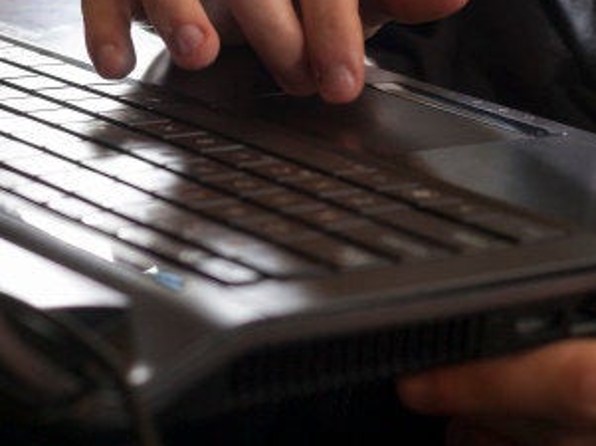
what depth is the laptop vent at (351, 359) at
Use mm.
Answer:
Roughly 671 mm
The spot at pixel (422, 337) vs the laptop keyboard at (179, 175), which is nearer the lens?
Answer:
The spot at pixel (422, 337)
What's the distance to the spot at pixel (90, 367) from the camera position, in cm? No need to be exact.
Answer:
Roughly 65 cm
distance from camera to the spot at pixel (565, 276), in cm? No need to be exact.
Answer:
Roughly 71 cm
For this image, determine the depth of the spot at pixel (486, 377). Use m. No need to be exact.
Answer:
Roughly 0.71 m
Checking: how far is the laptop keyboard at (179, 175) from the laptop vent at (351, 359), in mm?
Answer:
Roughly 158 mm
